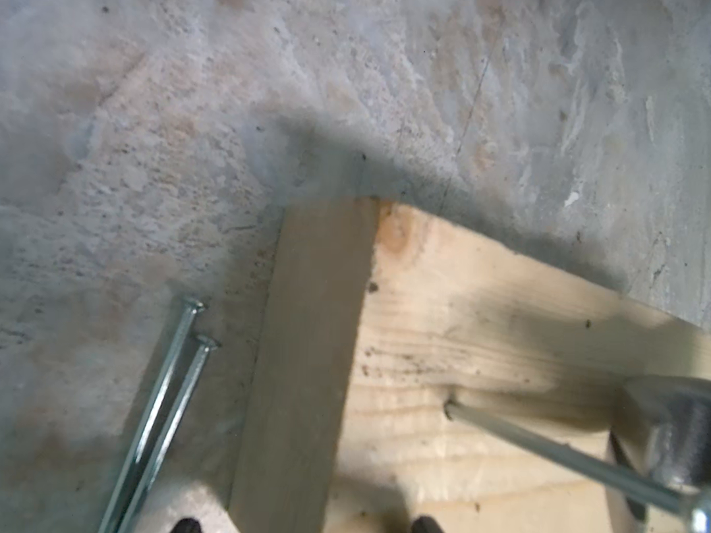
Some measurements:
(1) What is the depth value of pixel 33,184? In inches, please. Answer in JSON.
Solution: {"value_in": 3.3}
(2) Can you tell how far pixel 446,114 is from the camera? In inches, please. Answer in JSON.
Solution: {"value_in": 6.1}
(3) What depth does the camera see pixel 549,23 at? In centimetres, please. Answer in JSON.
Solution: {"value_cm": 19.0}
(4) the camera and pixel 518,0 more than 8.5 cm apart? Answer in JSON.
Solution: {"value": true}
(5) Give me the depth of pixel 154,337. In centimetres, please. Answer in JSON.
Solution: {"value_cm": 9.8}
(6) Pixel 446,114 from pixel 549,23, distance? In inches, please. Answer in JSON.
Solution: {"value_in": 2.8}
